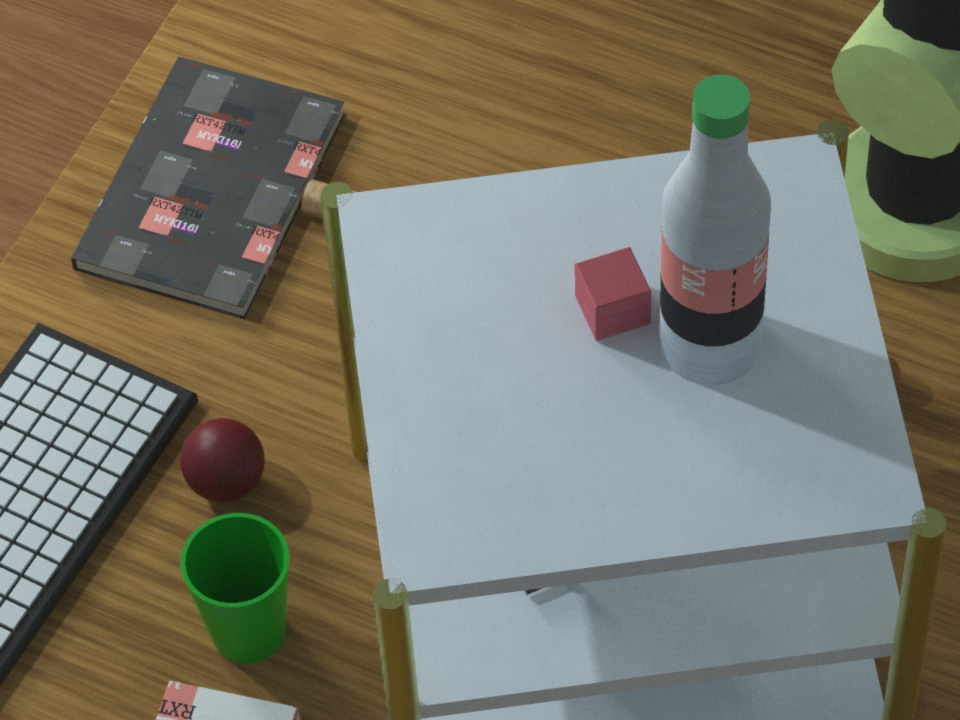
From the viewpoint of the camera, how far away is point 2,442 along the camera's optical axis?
2210mm

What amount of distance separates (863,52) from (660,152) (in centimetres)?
26.3

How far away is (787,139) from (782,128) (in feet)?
1.23

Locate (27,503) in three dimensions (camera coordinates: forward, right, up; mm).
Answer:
(2182, -304, -96)

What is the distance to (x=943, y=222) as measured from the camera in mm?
2264

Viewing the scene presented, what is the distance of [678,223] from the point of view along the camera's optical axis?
70.01 inches

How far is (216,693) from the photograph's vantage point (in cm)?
208.2

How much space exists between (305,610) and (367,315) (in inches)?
11.76

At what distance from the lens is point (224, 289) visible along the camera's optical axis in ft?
7.47

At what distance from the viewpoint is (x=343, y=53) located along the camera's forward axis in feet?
7.91

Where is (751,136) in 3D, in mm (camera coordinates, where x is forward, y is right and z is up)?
(2356, 197, 162)

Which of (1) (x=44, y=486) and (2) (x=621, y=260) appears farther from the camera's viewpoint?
(1) (x=44, y=486)

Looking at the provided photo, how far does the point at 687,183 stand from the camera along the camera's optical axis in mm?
1762

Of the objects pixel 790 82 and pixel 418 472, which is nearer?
pixel 418 472

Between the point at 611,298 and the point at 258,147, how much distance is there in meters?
0.53

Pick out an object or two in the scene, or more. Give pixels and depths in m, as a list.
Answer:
- cube [613, 293]: 1.886 m
- bottle [714, 243]: 1.774 m

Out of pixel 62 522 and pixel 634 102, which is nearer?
pixel 62 522

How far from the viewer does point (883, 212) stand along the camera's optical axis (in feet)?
7.45
